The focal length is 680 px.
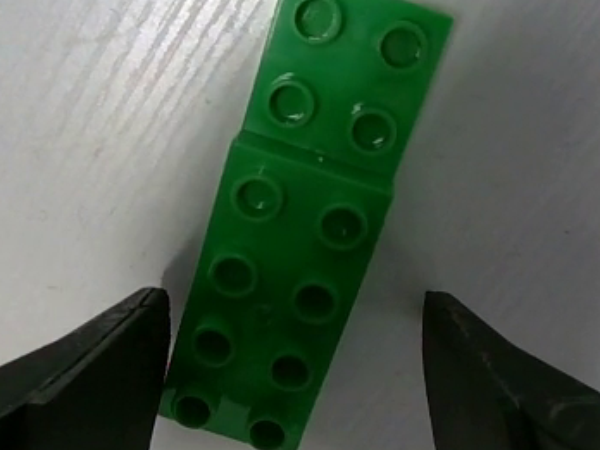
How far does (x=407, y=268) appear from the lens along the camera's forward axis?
0.15 meters

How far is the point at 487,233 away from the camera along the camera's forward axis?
143 millimetres

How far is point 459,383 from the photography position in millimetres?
107

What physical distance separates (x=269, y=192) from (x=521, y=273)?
0.06 metres

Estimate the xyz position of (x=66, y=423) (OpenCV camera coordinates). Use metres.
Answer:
(-0.032, 0.027, 0.093)

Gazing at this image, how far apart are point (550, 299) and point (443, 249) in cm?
2.6

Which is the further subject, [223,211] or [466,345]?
[223,211]

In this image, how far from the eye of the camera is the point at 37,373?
0.316ft

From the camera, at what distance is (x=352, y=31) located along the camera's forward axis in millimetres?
121

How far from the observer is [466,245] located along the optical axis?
0.14 m

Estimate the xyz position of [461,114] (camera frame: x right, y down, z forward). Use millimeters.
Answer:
(32, -22, 135)

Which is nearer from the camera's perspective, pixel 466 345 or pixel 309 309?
pixel 466 345

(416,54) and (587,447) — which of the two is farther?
(416,54)

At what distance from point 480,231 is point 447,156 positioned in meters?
0.02

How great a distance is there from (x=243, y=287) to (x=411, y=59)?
0.05 m

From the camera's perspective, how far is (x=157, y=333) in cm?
14.1

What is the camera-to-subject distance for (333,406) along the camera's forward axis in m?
0.16

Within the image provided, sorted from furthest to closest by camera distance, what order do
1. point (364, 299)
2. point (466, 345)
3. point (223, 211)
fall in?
point (364, 299)
point (223, 211)
point (466, 345)

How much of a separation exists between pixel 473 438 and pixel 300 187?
0.05m

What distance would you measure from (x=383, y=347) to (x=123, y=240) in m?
0.06

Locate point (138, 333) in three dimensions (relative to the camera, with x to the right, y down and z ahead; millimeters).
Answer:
(-30, 20, 128)

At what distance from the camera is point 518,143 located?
0.14 m

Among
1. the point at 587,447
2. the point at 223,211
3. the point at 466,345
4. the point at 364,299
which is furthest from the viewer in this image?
the point at 364,299
